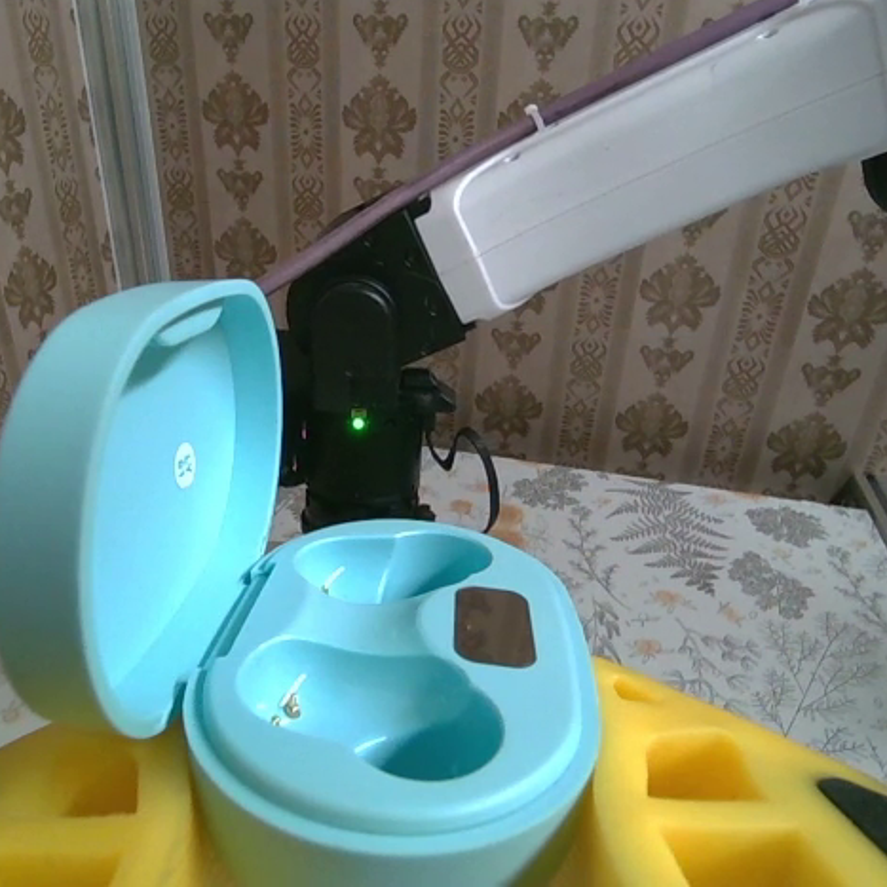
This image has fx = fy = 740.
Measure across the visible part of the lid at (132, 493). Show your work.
Real size ≈ 4.3 cm
Endpoints: (86, 723), (174, 284)
Size in the image = sqrt((174 - 86)^2 + (723 - 284)^2) = 448 px
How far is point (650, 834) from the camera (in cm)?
6.1
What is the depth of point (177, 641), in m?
0.087
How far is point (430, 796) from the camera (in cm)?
6.2
